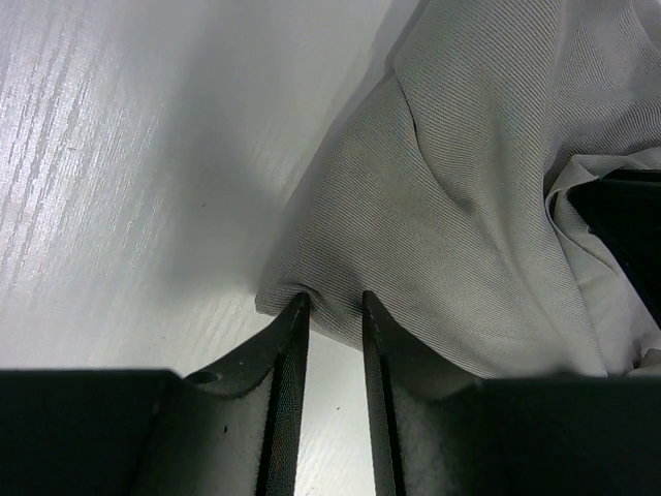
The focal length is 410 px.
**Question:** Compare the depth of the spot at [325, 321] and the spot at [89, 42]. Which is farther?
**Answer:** the spot at [325, 321]

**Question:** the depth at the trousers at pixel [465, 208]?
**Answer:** approx. 170 mm

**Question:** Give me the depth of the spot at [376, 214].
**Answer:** approx. 160 mm

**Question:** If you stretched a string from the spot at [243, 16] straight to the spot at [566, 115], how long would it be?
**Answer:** approx. 141 mm

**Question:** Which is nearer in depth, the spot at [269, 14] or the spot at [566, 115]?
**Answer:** the spot at [269, 14]

